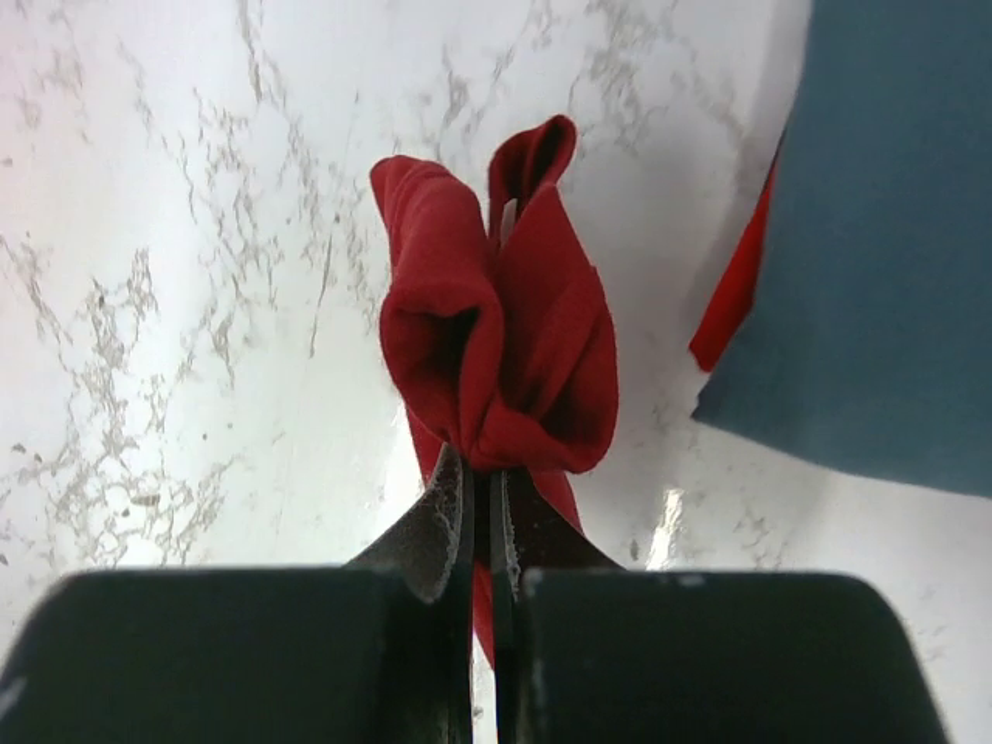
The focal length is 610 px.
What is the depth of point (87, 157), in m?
0.46
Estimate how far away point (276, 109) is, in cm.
42.5
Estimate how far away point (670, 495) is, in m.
0.36
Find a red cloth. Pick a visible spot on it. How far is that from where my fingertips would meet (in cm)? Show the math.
Where the fingertips would meet: pixel (485, 458), depth ≈ 14.9 cm
Red cloth: pixel (493, 332), depth ≈ 12.1 cm
Forward = object depth - fingertip depth = 12.1 - 14.9 = -2.8 cm
Right of the fingertips ≈ 0.2 cm
Down from the fingertips ≈ -2.9 cm
Total distance = √(forward² + right² + down²) = √((-2.8)² + 0.2² + (-2.9)²) = 4.0 cm
